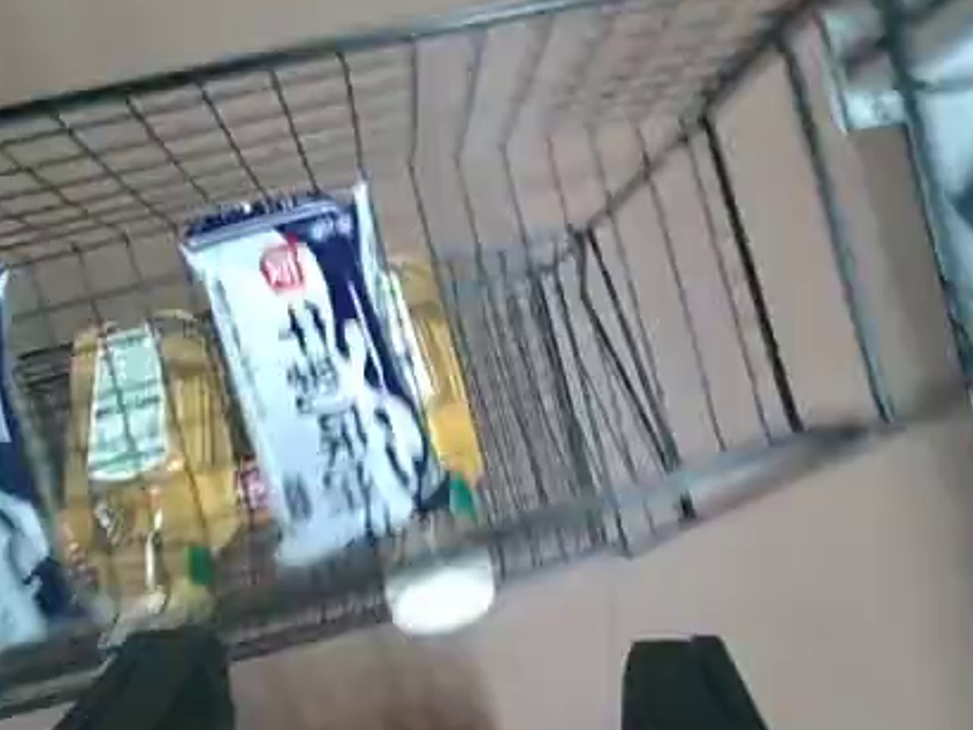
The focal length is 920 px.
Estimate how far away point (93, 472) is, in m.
0.35
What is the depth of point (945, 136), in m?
0.66
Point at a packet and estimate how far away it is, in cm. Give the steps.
Location: (289, 267)
Edges: (268, 201), (372, 535)
Size in pixels = √((372 − 268)² + (535 − 201)²) = 350 px
Real size ≈ 8.6 cm
Depth = focal length × real size / size in pixels = 920 × 8.6 / 350 = 22.6 cm
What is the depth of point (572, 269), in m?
0.61
